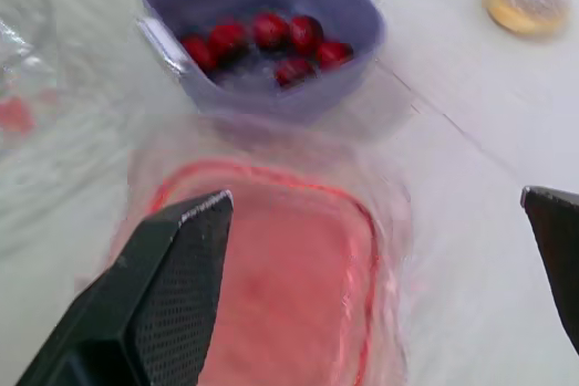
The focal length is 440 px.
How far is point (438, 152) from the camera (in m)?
0.352
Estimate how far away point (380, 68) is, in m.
0.374
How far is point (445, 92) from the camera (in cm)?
38.2
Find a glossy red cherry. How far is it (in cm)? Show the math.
Position in the image: (307, 29)
Endpoints: (307, 16), (307, 54)
Apparent size = 54 - 16 = 38 px
Real size ≈ 3.1 cm
Depth = focal length · real size / apparent size = 440 · 3.1 / 38 = 35.9 cm
